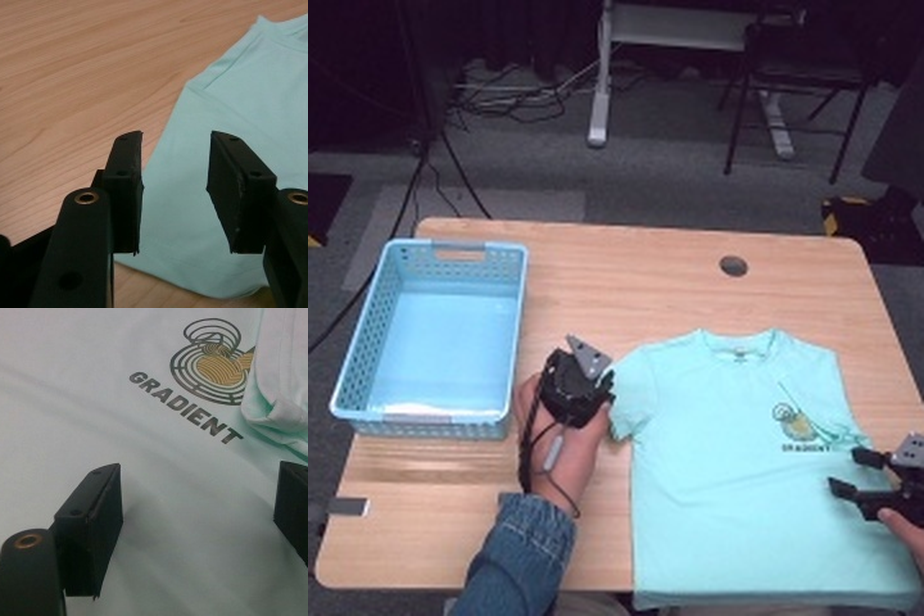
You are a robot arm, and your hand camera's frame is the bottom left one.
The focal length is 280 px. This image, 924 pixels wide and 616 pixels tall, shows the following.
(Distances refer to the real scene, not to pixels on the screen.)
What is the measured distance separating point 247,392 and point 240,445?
3.0cm

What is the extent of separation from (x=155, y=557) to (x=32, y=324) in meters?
0.166

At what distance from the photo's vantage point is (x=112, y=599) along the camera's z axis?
9.4 cm

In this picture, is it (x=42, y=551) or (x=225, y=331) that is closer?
(x=42, y=551)

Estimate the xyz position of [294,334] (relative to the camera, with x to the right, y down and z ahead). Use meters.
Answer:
(0.082, -0.075, 0.157)

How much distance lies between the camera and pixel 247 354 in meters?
0.151

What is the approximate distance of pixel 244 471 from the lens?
0.373ft

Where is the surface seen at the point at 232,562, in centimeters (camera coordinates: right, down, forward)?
(2.8, 3.5, 9.6)

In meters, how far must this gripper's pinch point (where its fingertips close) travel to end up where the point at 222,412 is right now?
0.039

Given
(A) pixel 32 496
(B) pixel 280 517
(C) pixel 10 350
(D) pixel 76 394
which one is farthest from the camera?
(C) pixel 10 350

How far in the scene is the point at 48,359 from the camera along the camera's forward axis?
0.529 ft

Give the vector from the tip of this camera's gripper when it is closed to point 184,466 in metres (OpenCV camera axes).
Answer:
(-0.004, -0.005, 0.006)

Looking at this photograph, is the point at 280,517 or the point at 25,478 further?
the point at 25,478

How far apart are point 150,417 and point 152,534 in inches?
2.21

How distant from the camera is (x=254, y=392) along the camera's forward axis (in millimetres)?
132

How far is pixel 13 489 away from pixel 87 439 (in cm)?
3.7

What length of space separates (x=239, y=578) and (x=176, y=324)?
0.147m

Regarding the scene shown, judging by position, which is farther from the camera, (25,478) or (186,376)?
(186,376)

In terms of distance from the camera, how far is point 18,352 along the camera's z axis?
16.7 centimetres

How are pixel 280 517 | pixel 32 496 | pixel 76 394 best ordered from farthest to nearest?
pixel 76 394 > pixel 32 496 > pixel 280 517

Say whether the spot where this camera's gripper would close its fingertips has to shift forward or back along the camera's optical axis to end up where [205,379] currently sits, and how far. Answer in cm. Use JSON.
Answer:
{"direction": "forward", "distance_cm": 3.2}

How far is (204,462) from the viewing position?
4.64 inches

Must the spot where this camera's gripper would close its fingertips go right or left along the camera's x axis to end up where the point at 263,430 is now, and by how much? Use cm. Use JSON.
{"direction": "right", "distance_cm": 3.0}

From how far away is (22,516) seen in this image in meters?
0.112

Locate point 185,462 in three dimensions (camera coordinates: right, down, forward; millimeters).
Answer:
(14, 0, 119)

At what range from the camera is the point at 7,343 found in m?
0.173

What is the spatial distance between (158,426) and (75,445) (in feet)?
0.127
